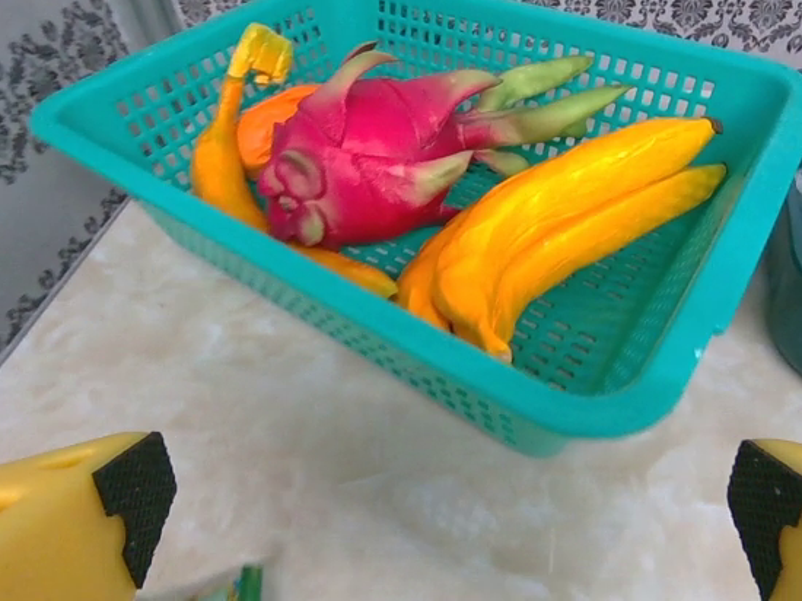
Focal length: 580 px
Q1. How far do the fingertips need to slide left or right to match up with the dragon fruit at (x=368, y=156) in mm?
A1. 43 left

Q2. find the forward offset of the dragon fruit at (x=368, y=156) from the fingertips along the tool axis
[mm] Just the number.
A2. 222

